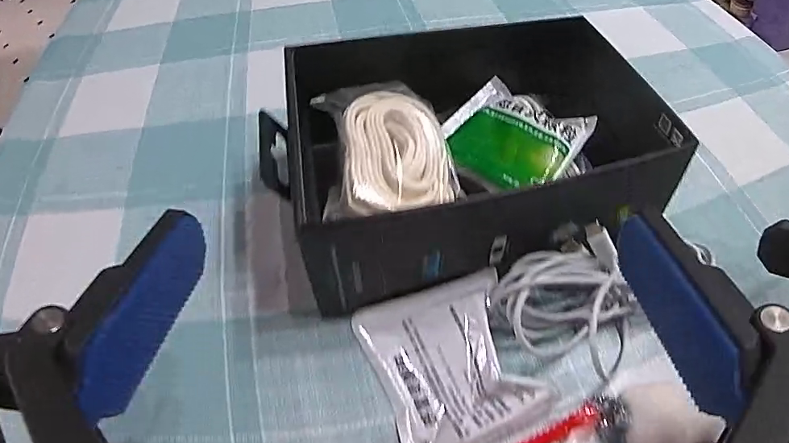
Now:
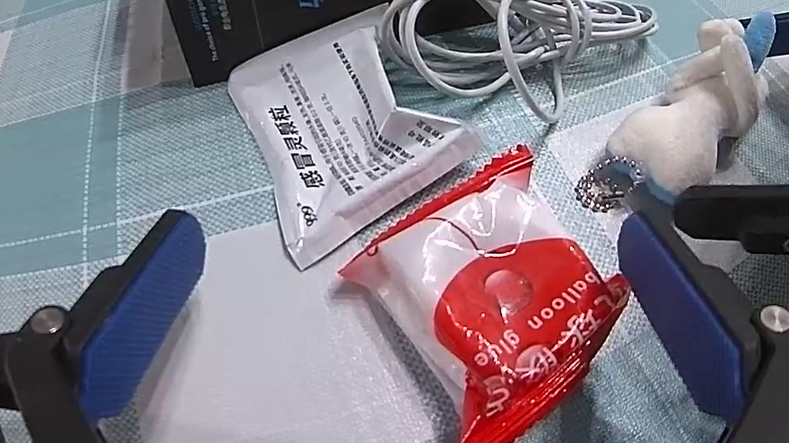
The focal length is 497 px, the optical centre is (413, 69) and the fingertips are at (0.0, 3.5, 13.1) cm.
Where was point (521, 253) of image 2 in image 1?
out of view
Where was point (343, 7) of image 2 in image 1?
[457, 271]
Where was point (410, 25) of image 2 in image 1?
[518, 308]
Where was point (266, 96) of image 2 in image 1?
[390, 344]
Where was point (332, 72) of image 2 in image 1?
[447, 330]
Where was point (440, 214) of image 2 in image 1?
out of view
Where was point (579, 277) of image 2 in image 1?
out of view
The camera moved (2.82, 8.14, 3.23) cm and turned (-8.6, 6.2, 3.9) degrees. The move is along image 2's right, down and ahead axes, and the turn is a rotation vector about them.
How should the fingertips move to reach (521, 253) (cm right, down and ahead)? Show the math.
In image 1: out of view, so can't triangulate
Depth ≈ 11.9 cm
Right of the camera ≈ 2.8 cm
Down from the camera ≈ 4.7 cm
Offset = (right, down, depth) - fingertips = (2.8, 4.7, 11.9) - (0.0, 3.5, 13.1) = (2.8, 1.2, -1.2) cm
Between the fingers? maybe
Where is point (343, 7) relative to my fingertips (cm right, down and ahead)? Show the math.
In image 1: (457, 271)
Lens distortion: too large to triangulate
Depth ≈ 18.7 cm
Right of the camera = (x - centre x) * depth / focal length = (343 - 413) * 18.7 / 497 = -2.6 cm
Down from the camera = (y - centre y) * depth / focal length = (7 - 69) * 18.7 / 497 = -2.3 cm
Offset = (right, down, depth) - fingertips = (-2.6, -2.3, 18.7) - (0.0, 3.5, 13.1) = (-2.6, -5.8, 5.6) cm
Between the fingers? no
